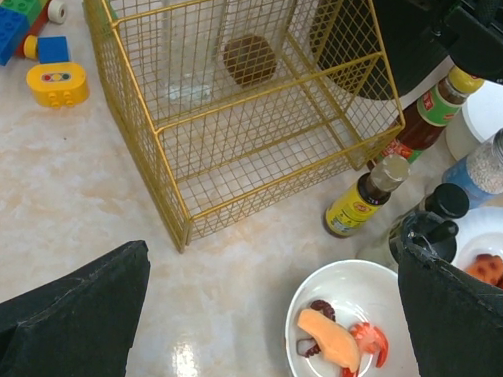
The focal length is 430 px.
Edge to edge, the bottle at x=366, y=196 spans 0.034 m.
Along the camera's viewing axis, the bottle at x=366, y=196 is 0.431 m out.
